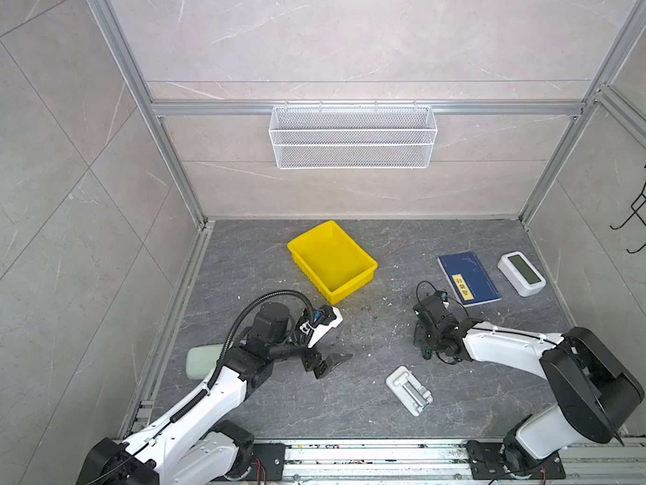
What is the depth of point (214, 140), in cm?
103.7
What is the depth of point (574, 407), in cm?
46.4
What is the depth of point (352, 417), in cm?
81.2
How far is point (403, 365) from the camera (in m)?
0.882
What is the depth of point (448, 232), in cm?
119.5
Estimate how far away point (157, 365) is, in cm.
91.5
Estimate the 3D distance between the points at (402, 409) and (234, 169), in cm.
86.4
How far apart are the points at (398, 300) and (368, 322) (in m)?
0.118
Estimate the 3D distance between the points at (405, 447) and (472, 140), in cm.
86.3
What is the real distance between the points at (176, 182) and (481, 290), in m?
1.026
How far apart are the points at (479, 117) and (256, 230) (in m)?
0.802
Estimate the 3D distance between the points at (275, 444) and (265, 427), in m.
0.049
